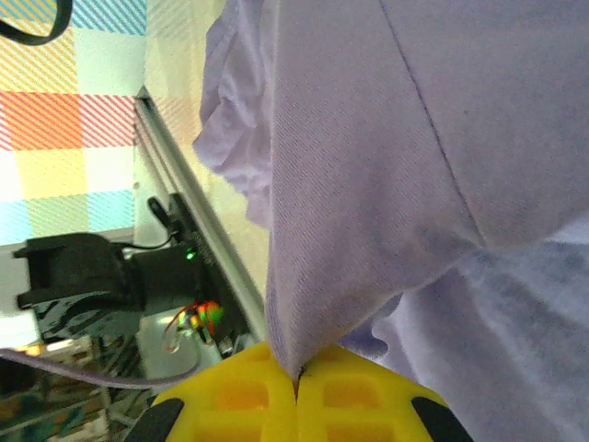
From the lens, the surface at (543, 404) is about 4 in away.
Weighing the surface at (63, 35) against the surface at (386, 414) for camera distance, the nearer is the surface at (386, 414).
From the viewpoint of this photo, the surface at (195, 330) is 16 in away.
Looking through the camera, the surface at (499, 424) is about 5 in away.
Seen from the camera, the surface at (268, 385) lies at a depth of 3 in.
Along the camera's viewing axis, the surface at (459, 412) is 5 in out.
